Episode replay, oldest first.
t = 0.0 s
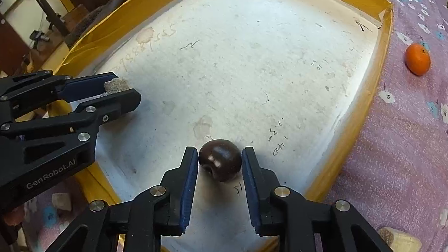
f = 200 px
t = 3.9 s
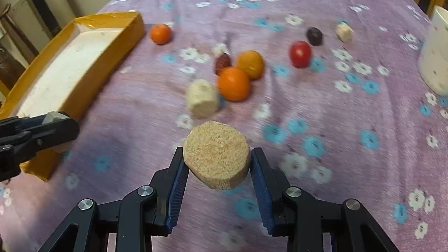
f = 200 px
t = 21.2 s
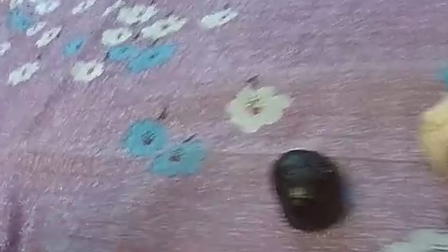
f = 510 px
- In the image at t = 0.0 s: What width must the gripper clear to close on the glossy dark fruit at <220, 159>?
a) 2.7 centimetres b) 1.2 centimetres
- a
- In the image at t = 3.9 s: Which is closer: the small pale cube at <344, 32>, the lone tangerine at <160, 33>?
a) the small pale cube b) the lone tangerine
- a
